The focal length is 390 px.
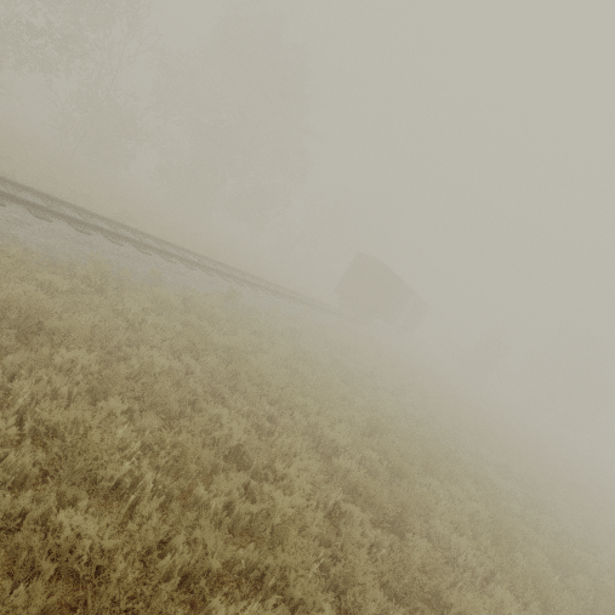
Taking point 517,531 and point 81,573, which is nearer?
point 81,573

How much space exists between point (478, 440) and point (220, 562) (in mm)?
14922

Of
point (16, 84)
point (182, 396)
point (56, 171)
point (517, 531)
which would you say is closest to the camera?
point (182, 396)

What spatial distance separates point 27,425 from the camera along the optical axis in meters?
4.44

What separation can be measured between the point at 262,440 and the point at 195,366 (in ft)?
6.64

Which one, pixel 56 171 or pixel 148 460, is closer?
pixel 148 460

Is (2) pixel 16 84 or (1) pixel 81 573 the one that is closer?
(1) pixel 81 573

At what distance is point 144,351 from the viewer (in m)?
6.90

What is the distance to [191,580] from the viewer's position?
3.89m

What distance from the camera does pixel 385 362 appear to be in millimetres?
21297

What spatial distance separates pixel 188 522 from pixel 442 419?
13997mm

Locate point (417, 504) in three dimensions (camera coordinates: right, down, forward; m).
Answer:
(2.23, 3.94, 7.56)

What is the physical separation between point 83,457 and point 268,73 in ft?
111

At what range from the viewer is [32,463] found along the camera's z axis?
4.03 meters

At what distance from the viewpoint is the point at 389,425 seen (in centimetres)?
1199

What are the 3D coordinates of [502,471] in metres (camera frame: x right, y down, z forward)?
(6.86, 5.73, 12.97)

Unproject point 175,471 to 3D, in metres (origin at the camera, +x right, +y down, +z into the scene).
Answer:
(-1.63, 2.06, 5.01)

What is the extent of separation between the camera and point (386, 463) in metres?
8.50

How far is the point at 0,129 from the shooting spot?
20715 mm

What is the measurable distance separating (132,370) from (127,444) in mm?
1840

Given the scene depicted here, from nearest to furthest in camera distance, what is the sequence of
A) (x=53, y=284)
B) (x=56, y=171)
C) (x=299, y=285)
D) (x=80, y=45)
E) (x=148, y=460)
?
(x=148, y=460), (x=53, y=284), (x=56, y=171), (x=80, y=45), (x=299, y=285)

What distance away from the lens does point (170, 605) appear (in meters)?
3.31
